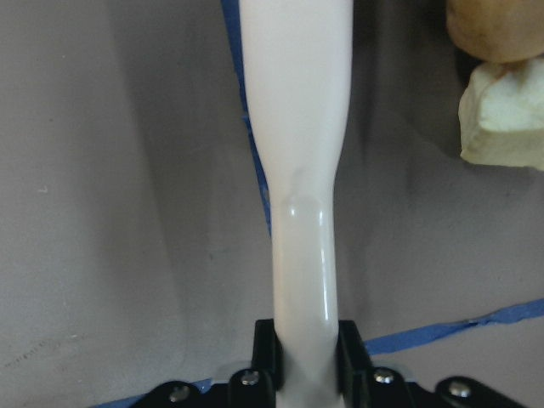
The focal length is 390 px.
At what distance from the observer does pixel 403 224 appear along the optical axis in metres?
0.209

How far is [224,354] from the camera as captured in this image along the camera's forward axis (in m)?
0.208

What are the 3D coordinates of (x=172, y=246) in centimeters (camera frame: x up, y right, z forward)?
(-2.1, -5.2, 20.2)

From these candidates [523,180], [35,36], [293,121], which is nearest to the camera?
[293,121]

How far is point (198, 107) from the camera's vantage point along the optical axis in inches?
7.77

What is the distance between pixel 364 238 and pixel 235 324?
8.1 cm

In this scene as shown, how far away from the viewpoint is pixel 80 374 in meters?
0.203

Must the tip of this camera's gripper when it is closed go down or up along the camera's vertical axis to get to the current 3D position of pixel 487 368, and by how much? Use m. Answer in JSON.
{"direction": "down", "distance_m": 0.033}

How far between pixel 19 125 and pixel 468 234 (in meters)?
0.236

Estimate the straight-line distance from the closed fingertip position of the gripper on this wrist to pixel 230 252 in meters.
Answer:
0.065

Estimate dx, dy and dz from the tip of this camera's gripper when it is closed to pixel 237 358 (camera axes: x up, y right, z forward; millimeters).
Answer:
(-23, -32, 48)

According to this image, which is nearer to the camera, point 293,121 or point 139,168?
point 293,121

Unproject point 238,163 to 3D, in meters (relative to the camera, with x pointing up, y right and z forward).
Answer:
(0.021, -0.018, 0.201)

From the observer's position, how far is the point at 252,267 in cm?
20.5

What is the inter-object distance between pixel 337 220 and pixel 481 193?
0.079 meters

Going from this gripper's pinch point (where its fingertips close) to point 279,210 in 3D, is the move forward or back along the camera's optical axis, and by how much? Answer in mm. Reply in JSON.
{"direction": "back", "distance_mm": 18}

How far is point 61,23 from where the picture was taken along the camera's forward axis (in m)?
0.190

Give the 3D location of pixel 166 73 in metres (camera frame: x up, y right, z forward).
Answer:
(0.065, -0.053, 0.195)

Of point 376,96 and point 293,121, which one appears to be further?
point 376,96

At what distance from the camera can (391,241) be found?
20.9cm

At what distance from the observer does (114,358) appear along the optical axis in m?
0.204

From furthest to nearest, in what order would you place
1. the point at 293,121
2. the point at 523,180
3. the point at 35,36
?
the point at 523,180
the point at 35,36
the point at 293,121

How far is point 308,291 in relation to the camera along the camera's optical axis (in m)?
0.140

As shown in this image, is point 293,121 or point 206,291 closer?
point 293,121

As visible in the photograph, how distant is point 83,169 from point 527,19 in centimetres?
20.7
